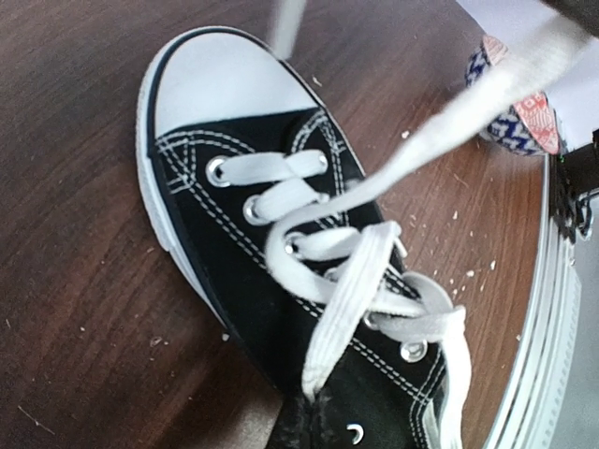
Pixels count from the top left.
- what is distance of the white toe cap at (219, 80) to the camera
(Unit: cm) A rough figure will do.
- Approximately 10 cm.
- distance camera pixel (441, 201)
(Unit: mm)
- Somewhere near 196 mm.
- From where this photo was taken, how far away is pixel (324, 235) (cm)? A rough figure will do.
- Estimated at 9 cm.
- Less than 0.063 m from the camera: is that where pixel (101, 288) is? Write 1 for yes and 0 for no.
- 0
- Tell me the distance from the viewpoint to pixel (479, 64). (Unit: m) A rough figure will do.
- Its depth is about 0.19 m.
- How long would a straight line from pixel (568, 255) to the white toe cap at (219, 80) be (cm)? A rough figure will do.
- The distance is about 40 cm.
